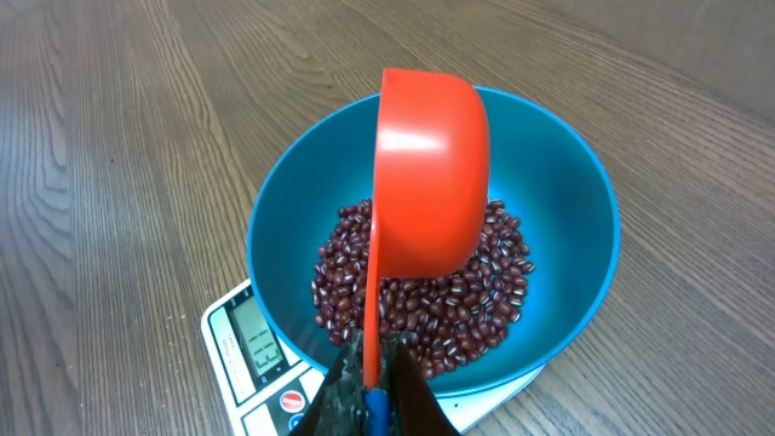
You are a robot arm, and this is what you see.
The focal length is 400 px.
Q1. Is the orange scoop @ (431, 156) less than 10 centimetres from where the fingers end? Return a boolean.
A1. true

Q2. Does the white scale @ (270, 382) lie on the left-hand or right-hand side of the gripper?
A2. left

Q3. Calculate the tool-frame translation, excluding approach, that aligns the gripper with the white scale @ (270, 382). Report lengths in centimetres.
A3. left by 6.8 centimetres / down by 11.4 centimetres

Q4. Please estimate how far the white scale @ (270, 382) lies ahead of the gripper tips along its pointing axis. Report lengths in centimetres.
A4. 9.7 centimetres

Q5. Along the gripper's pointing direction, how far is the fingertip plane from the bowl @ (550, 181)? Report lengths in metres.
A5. 0.130 metres

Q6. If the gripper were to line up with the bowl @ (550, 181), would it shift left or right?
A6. right

